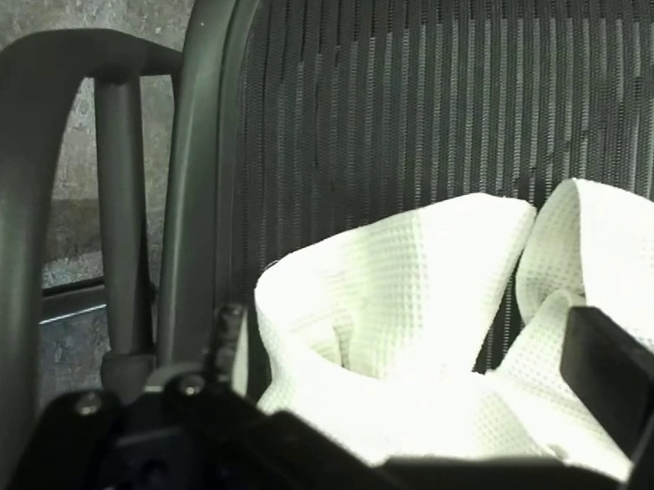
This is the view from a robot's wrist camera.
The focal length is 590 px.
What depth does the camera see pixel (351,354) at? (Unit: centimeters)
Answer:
35.1 centimeters
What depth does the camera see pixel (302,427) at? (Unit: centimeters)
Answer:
9.5 centimeters
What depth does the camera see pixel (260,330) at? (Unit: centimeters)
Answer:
33.9 centimeters
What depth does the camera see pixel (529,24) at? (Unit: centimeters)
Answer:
37.9 centimeters
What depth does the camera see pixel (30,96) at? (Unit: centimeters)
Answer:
17.2 centimeters
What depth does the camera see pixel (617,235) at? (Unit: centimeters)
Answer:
33.1 centimeters
